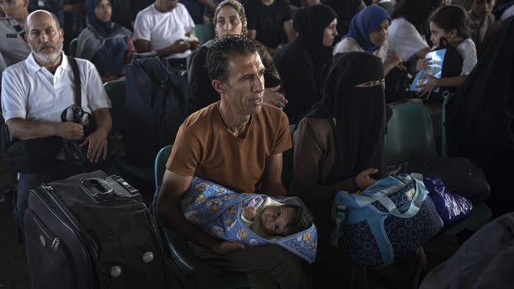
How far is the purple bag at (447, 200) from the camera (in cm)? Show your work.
Edge pixels: (425, 175), (449, 227)
True span ~ 25.8 cm
Apparent span = sqrt((449 - 425)**2 + (227 - 175)**2) = 57 px
Focal length ~ 510 px
Distance = focal length * true span / apparent span = 510 * 25.8 / 57 = 230.8 cm
